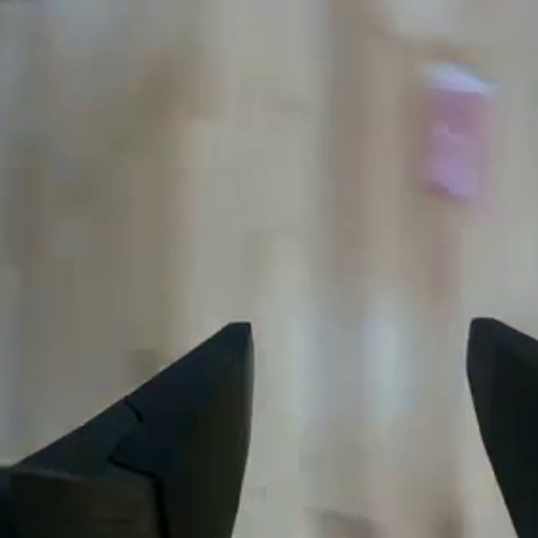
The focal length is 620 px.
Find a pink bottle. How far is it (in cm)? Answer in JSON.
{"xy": [453, 134], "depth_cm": 33.3}
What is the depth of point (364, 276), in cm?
34.2
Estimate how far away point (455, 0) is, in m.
0.343
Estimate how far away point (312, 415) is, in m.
0.342
